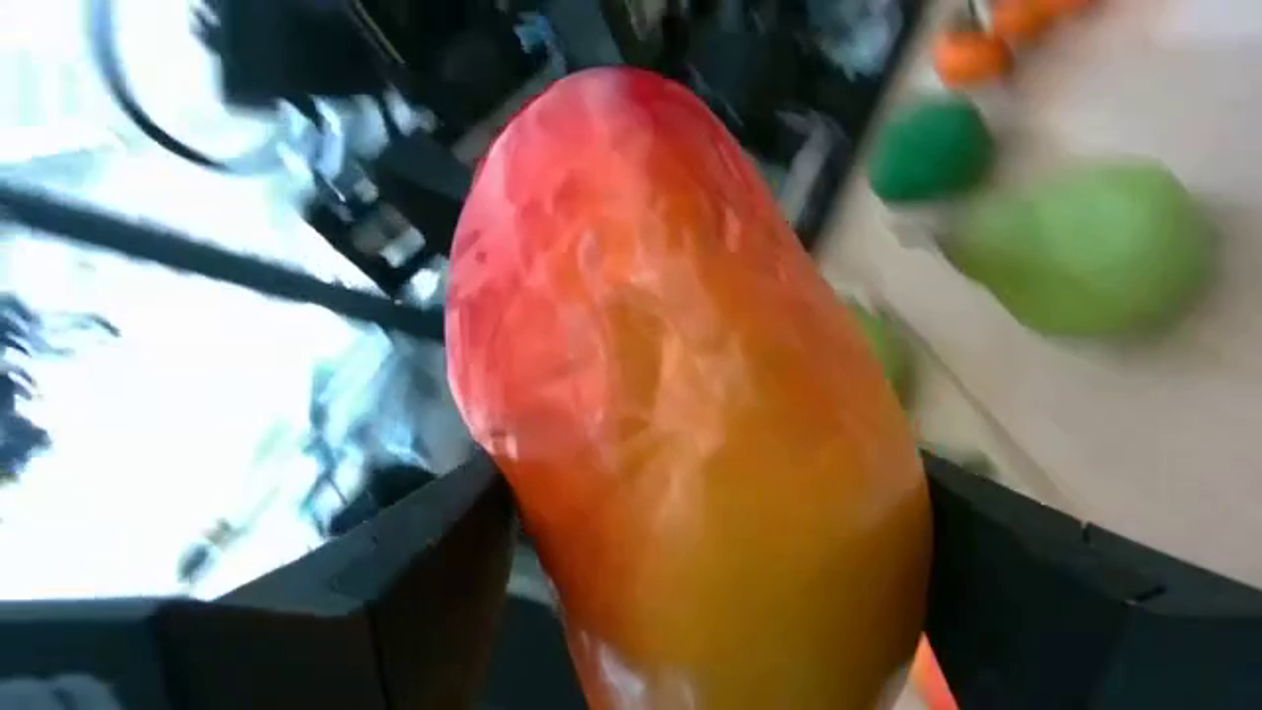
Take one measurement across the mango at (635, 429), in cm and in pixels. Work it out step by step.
Physical size ≈ 5.1 cm
Opposite edges: (511, 484), (860, 331)
Size in the image = sqrt((860 - 511)^2 + (484 - 331)^2) = 381 px
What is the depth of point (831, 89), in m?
0.615
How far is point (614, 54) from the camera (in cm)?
25.1
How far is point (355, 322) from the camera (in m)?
0.715
